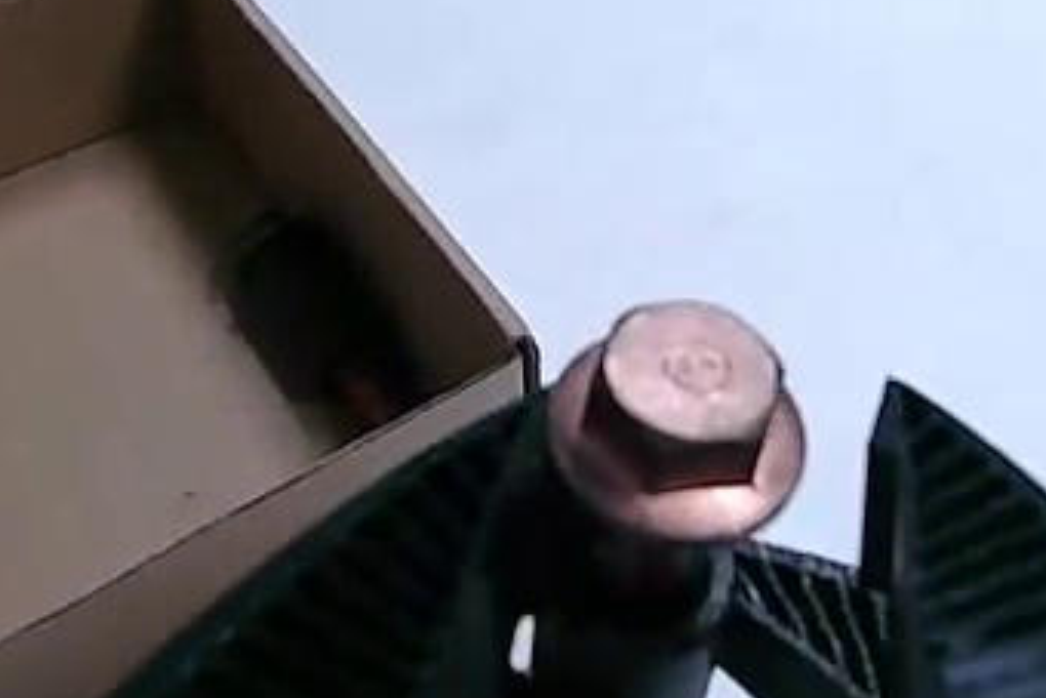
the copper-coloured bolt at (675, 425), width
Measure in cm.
1.9 cm or so.

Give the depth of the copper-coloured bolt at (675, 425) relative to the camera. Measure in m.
The copper-coloured bolt at (675, 425) sits about 0.106 m away.

